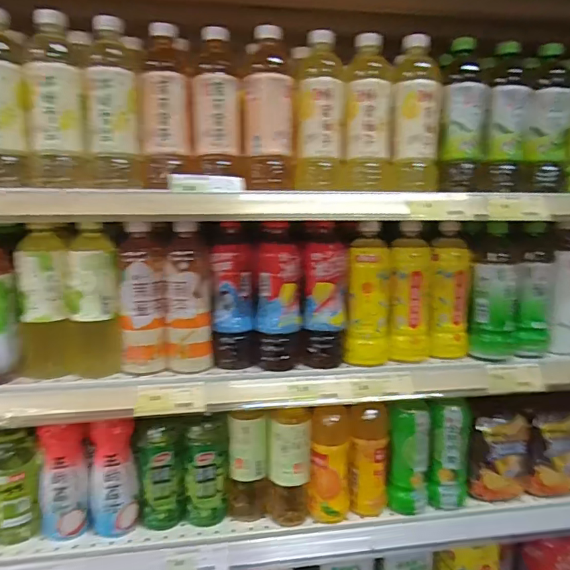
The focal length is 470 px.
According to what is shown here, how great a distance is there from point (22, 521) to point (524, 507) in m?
0.785

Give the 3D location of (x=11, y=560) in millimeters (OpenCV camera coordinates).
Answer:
(-371, 373, 639)

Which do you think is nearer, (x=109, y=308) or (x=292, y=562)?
(x=109, y=308)

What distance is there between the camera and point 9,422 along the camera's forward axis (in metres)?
0.622

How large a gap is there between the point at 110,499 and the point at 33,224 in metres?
0.397

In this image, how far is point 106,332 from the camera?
2.086ft

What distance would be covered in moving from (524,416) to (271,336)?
45.4 cm

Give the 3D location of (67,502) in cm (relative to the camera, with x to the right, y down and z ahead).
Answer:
(-30.6, 30.6, 66.4)

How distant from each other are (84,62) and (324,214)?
1.174 ft

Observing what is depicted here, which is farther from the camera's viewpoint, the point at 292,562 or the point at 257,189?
the point at 292,562

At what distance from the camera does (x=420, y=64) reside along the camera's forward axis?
0.644 meters

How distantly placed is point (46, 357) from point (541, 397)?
75.0 cm

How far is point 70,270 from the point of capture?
2.031 ft

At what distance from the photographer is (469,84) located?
0.636 metres

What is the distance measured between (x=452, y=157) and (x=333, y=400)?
1.208 ft

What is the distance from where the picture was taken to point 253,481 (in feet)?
2.376

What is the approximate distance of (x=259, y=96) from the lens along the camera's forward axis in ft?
1.982

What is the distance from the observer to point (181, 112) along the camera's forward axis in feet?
1.993

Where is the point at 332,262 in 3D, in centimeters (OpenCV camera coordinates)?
(6.5, -3.1, 64.2)

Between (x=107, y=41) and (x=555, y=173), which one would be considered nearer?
(x=107, y=41)

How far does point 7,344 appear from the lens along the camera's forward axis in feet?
1.983
